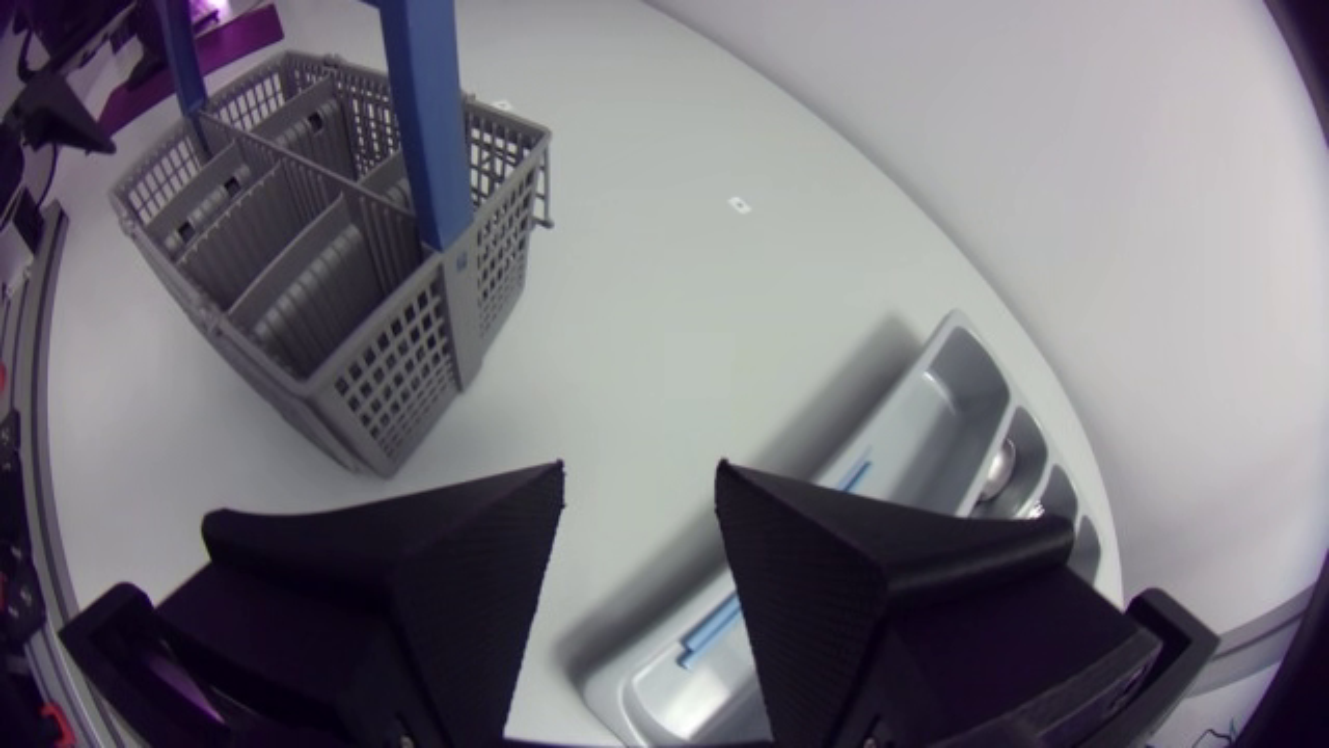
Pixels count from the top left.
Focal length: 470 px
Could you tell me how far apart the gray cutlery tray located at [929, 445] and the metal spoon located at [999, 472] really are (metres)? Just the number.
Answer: 0.072
